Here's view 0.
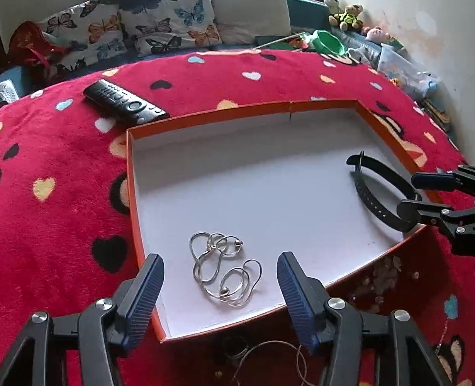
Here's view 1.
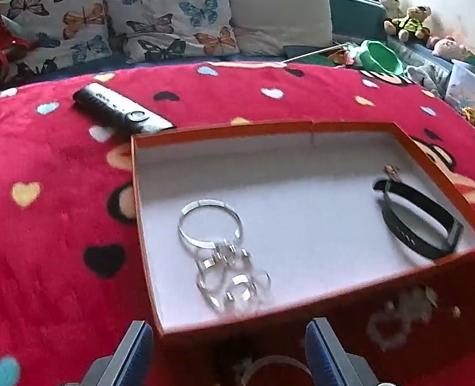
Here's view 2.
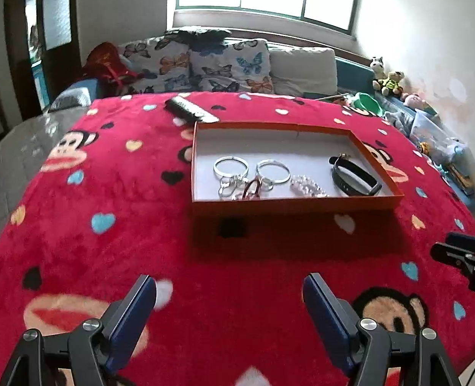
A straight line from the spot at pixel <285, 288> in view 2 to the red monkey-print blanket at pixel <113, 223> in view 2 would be 20.0 centimetres long.
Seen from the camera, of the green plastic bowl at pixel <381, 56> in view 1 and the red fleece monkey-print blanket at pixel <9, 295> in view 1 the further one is the green plastic bowl.
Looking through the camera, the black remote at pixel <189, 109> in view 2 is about 44.5 centimetres away.
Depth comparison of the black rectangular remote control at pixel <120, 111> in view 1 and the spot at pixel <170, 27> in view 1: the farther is the spot at pixel <170, 27> in view 1.
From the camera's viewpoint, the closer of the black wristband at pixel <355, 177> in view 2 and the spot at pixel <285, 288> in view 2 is the spot at pixel <285, 288> in view 2.
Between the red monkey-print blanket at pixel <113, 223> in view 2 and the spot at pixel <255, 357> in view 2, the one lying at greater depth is the red monkey-print blanket at pixel <113, 223> in view 2.
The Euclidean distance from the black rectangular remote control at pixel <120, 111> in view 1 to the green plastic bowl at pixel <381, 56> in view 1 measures 159.2 centimetres.
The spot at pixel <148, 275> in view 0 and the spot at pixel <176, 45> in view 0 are 143.7 centimetres apart.
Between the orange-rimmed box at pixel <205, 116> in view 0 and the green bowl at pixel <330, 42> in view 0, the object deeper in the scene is the green bowl.
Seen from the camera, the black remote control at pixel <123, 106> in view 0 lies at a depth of 24.8 centimetres.
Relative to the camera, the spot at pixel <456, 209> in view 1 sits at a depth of 28.9 centimetres.
